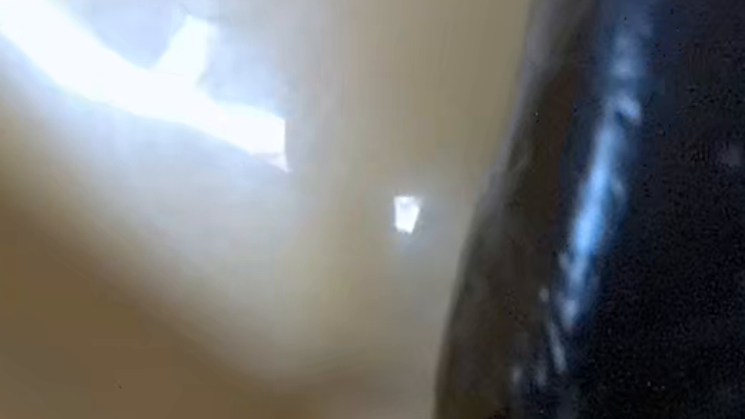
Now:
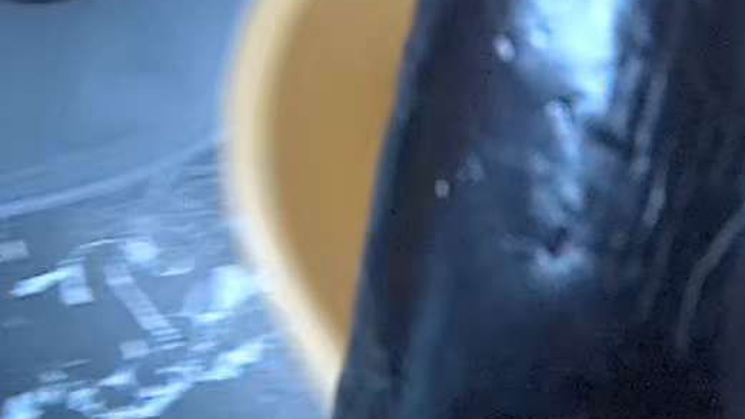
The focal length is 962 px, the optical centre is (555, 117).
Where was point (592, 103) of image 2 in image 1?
moved
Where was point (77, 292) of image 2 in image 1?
out of view
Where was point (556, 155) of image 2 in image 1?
moved
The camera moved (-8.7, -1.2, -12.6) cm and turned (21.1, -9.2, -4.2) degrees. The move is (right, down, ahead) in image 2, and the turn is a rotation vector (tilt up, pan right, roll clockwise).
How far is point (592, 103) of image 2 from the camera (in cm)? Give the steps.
Match in image 1: it moved, so can't triangulate
Estimated depth ≈ 6.2 cm
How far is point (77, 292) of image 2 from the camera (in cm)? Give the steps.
Match in image 1: out of view, so can't triangulate
Estimated depth ≈ 26.1 cm
